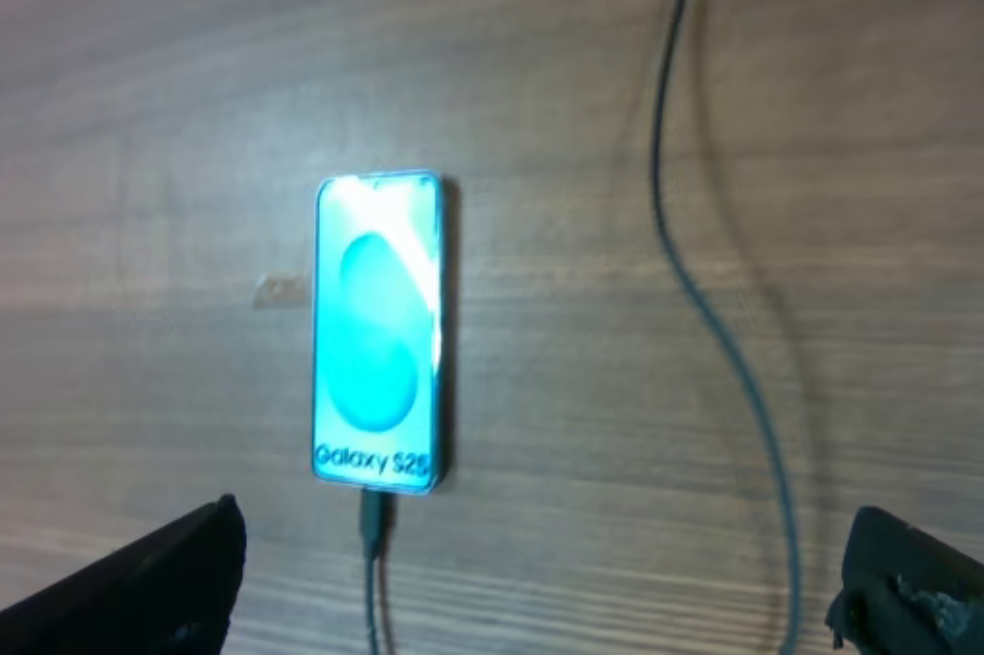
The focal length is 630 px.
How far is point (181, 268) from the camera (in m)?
0.34
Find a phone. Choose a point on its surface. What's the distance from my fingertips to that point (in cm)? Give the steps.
Where the fingertips would meet: at (543, 536), depth ≈ 9.5 cm
Phone: at (378, 209), depth ≈ 29.5 cm
Ahead = object depth - fingertip depth = 29.5 - 9.5 = 20.0 cm
Right of the fingertips ≈ -7.8 cm
Down from the fingertips ≈ -8.1 cm
Distance = sqrt(ahead^2 + right^2 + down^2) = sqrt(20.0^2 + (-7.8)^2 + (-8.1)^2) = 22.9 cm
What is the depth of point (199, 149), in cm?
34.1
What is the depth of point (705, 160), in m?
0.25
